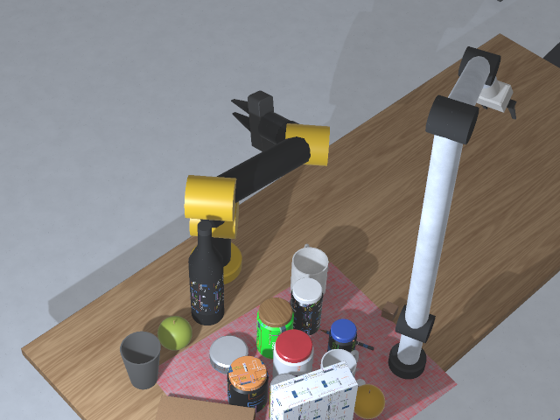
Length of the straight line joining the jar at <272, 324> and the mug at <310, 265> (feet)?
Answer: 0.9 feet.
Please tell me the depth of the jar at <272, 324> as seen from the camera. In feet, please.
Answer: 7.0 feet.
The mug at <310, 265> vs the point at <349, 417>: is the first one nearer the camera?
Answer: Nope.
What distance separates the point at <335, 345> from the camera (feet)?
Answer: 7.1 feet.
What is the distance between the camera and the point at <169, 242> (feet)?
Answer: 10.9 feet.
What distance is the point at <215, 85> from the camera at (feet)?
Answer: 12.7 feet.
